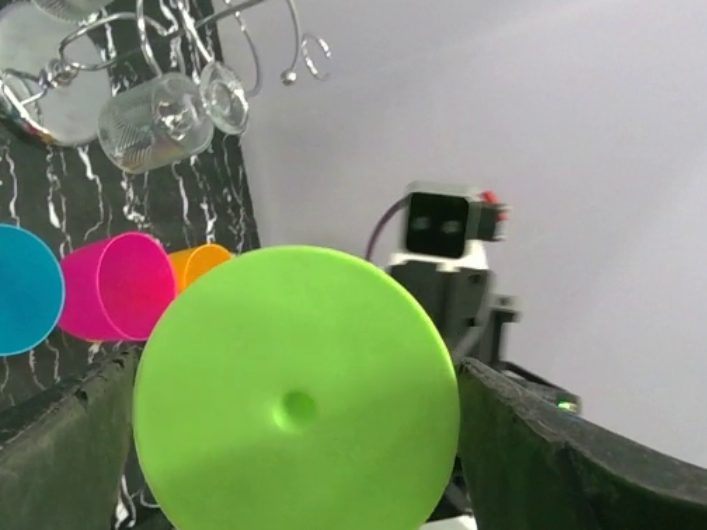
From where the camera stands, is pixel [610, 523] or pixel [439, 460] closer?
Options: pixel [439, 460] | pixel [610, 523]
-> pixel [610, 523]
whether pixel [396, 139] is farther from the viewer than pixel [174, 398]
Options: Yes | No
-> Yes
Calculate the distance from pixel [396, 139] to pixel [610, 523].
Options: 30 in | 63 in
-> 30 in
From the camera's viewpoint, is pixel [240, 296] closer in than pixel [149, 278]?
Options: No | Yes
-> Yes
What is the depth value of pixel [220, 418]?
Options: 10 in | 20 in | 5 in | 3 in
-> 5 in
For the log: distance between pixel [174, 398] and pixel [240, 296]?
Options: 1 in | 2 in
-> 1 in
